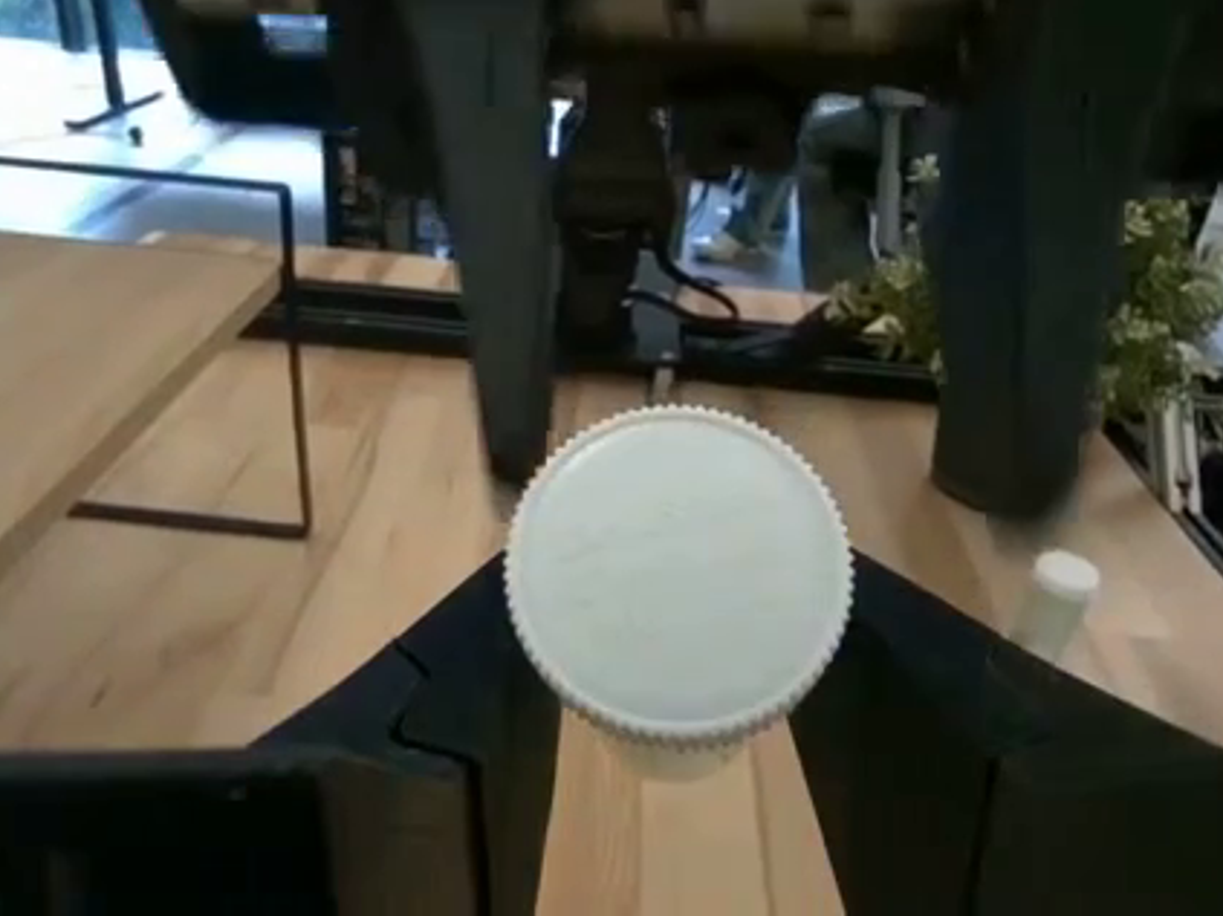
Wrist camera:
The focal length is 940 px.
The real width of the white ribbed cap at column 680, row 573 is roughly 2.7 cm.
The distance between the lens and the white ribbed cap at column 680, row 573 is 7.1 cm.
